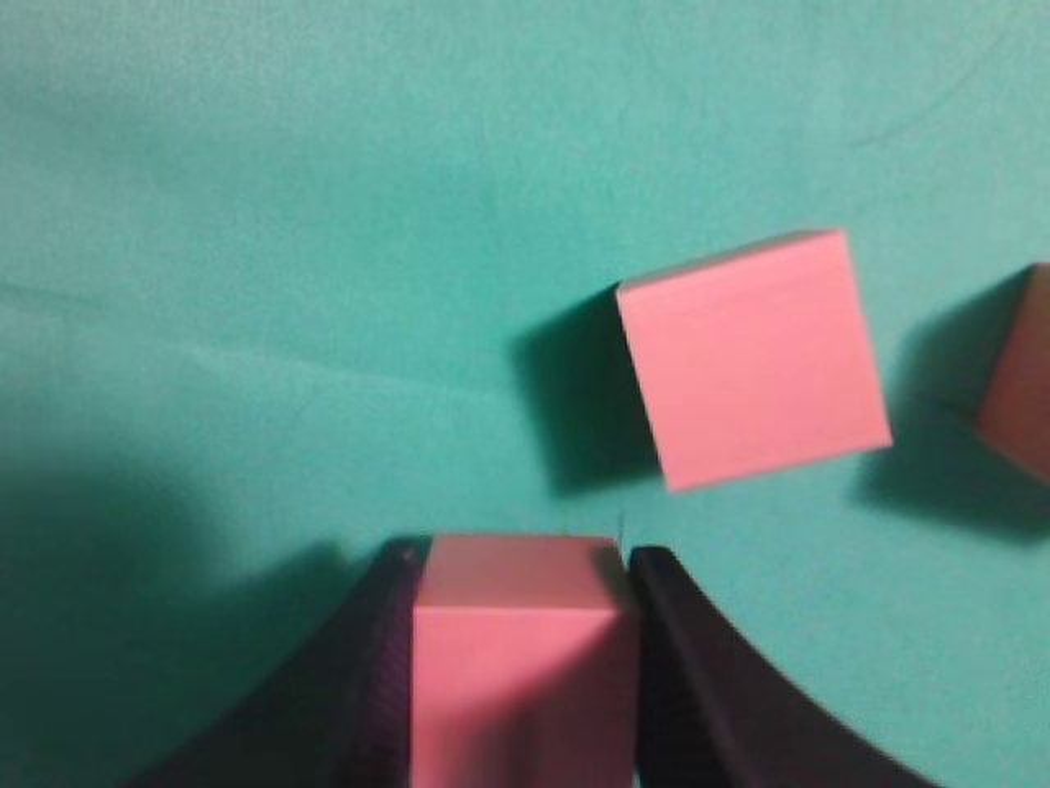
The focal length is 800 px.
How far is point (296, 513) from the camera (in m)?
0.158
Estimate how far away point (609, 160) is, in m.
0.136
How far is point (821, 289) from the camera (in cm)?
10.6
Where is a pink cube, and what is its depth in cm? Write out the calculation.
Position in the image: (527, 619)
Edges: (414, 660), (637, 665)
Apparent size = √((637 − 414)² + (665 − 660)²) = 223 px
Physical size ≈ 2.9 cm
Distance = focal length × physical size ÷ apparent size = 800 × 2.9 ÷ 223 = 10.4 cm
